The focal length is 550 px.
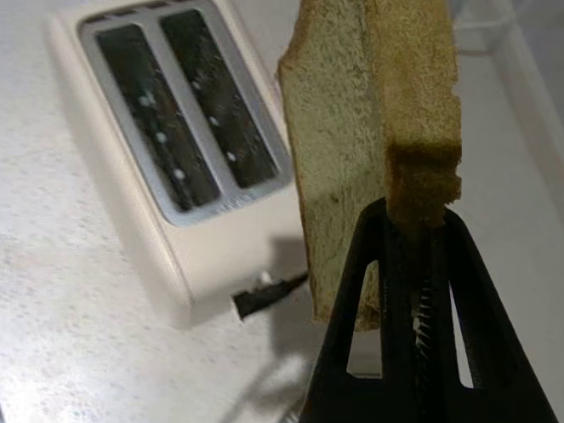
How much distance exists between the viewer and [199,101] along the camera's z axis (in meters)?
0.347

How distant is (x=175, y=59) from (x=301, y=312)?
0.240 meters

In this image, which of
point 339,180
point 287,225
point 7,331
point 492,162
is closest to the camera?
point 339,180

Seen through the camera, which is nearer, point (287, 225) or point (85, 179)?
point (287, 225)

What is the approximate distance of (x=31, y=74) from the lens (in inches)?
20.23

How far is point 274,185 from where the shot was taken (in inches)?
13.05

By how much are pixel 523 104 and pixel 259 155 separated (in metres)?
0.405

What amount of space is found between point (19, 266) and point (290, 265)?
0.253m

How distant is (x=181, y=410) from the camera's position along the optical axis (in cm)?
44.6

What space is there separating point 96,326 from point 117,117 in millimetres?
197

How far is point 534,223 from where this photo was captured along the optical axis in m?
0.556

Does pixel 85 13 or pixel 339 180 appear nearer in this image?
pixel 339 180

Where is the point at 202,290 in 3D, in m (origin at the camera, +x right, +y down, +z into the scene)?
(-0.044, 0.045, 0.318)

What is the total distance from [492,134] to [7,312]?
1.615 feet

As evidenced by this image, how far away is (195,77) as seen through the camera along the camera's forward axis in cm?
35.3

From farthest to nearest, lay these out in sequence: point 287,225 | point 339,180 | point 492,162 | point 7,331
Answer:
point 492,162
point 7,331
point 287,225
point 339,180

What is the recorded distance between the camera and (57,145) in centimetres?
49.8

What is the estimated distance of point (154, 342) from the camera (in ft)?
1.511

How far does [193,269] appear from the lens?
317 mm

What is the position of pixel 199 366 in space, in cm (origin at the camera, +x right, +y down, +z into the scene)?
(-6.8, 12.9, 45.9)

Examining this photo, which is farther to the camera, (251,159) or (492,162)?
(492,162)

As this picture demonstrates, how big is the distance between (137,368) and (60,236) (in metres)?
0.127

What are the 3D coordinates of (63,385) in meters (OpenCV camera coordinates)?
(-0.168, 0.136, 0.441)
